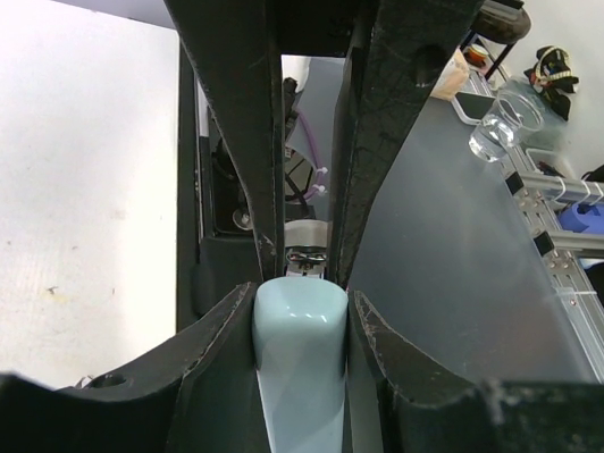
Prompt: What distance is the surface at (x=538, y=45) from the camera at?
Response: 2416 mm

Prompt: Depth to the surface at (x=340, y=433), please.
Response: 164 mm

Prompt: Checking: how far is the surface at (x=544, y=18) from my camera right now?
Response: 2377 mm

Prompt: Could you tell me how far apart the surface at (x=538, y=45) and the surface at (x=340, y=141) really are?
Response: 2800 mm

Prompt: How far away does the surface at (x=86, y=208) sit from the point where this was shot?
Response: 454 mm

